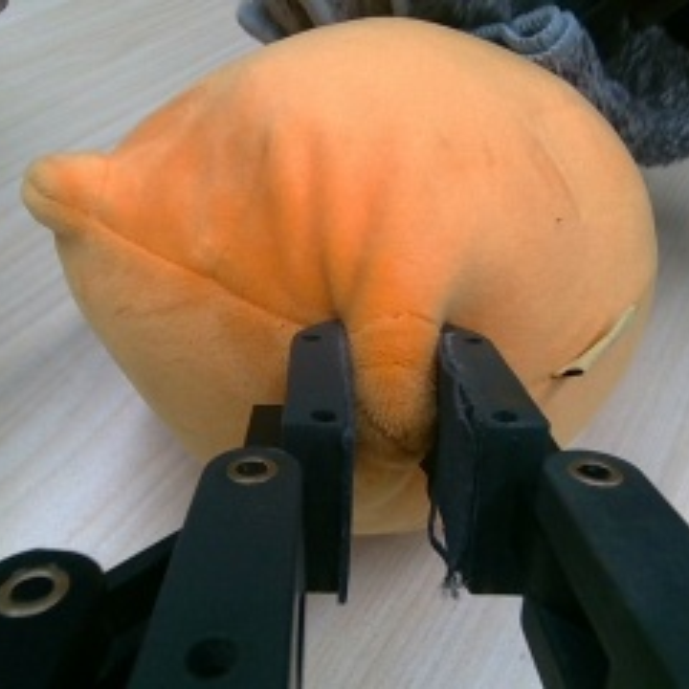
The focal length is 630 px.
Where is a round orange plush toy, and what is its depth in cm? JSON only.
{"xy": [357, 216], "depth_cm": 10.3}
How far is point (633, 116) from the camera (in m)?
0.193
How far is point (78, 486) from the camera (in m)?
0.174
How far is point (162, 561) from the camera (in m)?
0.067
